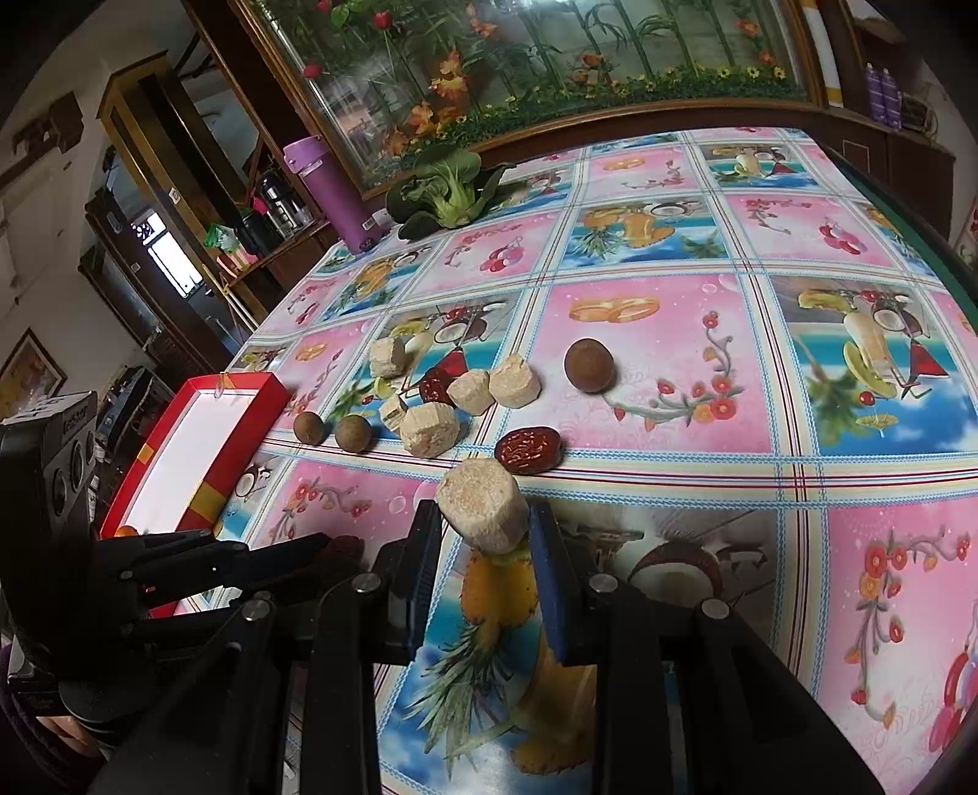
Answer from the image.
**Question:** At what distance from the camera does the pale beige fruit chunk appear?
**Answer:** About 0.111 m.

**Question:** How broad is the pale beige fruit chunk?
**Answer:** Just about 0.024 m.

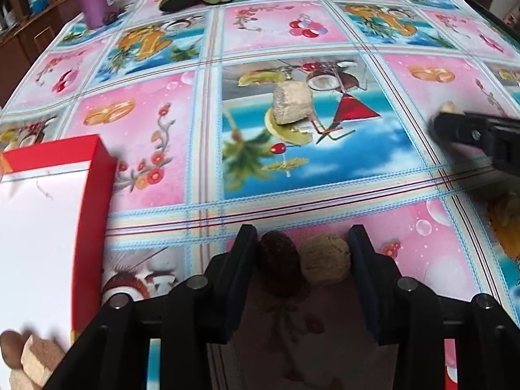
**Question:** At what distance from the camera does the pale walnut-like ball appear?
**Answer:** About 0.106 m.

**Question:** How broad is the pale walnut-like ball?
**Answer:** Just about 0.021 m.

